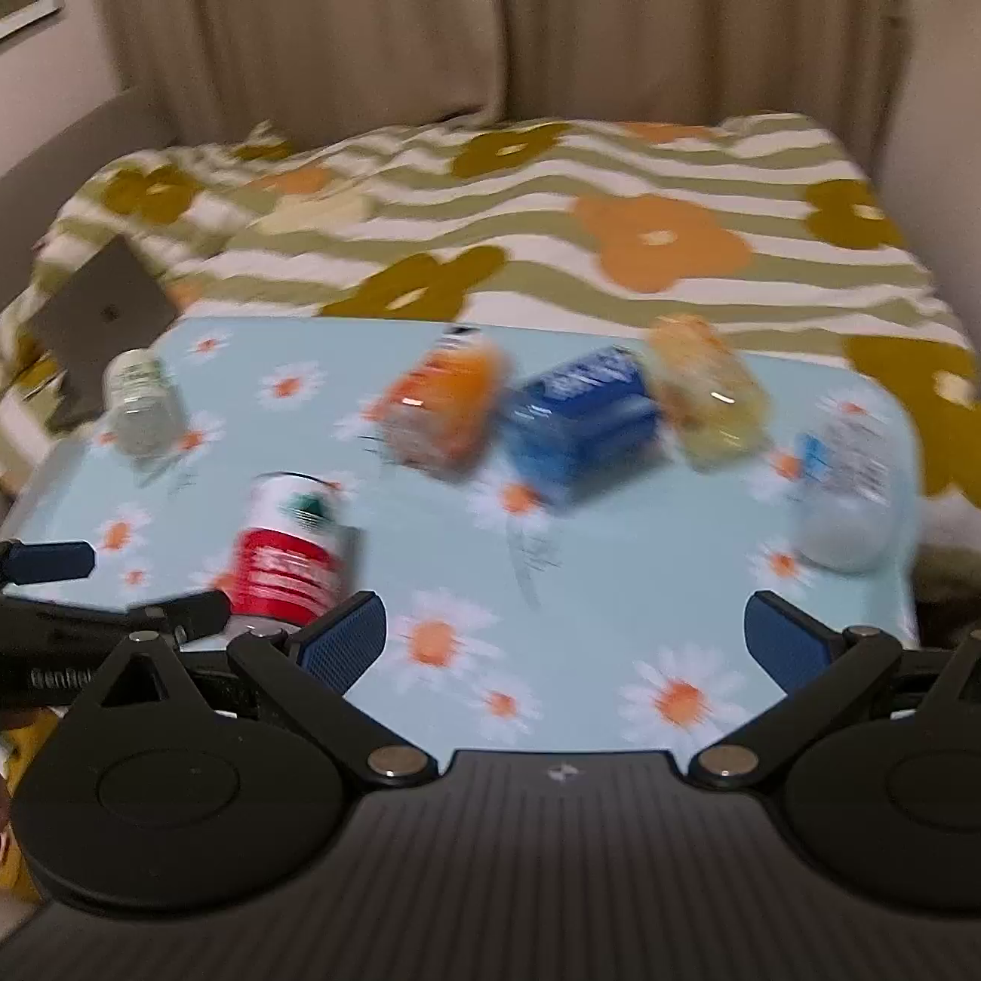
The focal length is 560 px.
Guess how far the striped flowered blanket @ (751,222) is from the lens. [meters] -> approx. 0.837 m
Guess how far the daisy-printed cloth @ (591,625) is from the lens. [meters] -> approx. 0.290 m
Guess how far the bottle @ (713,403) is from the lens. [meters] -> approx. 0.312 m
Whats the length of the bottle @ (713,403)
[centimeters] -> approx. 9.9 cm
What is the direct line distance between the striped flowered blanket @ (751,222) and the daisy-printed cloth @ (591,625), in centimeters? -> approx. 79.6 cm
